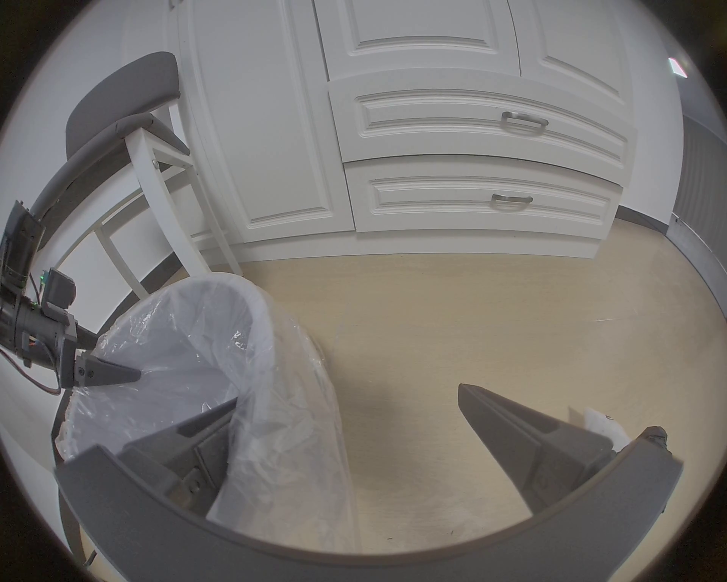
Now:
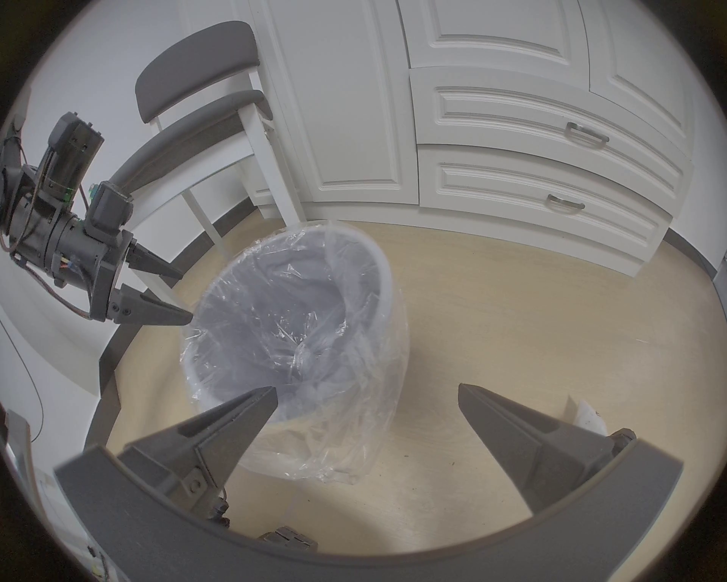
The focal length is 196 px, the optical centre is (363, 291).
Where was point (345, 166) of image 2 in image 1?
[271, 199]
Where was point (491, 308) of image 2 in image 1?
[456, 332]
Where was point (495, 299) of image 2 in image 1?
[459, 319]
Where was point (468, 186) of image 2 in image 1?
[405, 201]
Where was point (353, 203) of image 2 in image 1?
[285, 239]
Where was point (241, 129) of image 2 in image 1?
[128, 160]
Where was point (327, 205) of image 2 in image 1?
[258, 245]
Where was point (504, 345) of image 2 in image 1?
[482, 372]
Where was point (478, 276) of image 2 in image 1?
[433, 297]
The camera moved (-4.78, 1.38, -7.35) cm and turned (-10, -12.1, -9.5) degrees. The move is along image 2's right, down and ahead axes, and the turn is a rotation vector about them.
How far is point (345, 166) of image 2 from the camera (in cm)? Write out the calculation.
In image 1: (271, 199)
Lens distortion: too large to triangulate
Depth: about 54.4 cm
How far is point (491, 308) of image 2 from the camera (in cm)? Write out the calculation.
In image 1: (456, 332)
Lens distortion: too large to triangulate
Depth: about 38.3 cm
